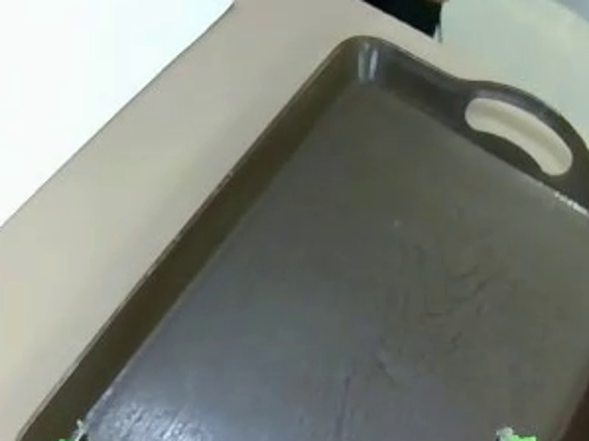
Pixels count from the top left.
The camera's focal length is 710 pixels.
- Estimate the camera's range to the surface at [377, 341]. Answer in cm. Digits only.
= 43.4
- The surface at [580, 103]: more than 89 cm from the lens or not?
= yes
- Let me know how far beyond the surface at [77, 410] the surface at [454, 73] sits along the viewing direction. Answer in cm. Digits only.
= 11.2
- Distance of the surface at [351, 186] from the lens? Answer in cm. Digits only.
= 48.0
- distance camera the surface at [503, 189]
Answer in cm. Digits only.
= 48.2
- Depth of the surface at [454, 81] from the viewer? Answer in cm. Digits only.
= 49.8
